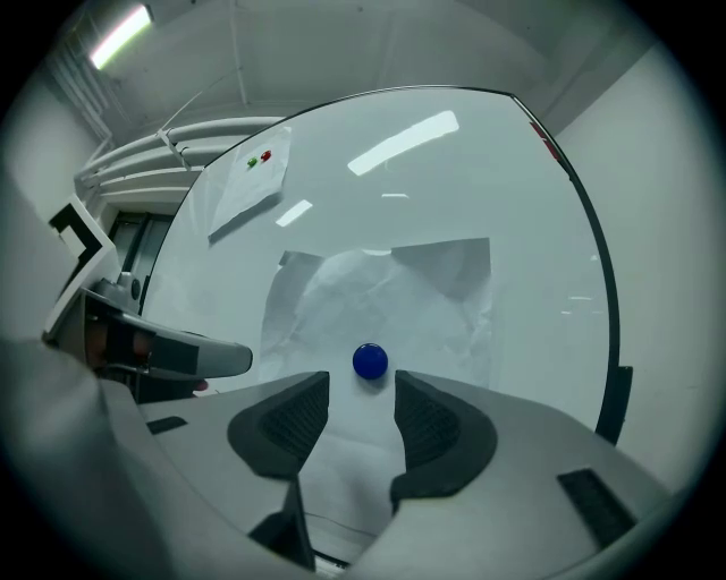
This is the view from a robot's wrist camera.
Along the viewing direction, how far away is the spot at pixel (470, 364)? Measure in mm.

117 millimeters

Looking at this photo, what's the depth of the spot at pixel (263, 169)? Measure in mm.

291 millimeters

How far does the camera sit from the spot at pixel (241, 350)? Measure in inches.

4.4 inches

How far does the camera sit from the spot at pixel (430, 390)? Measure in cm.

6.9 centimeters

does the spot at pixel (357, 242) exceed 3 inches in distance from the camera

Yes

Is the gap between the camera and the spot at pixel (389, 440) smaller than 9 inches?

Yes

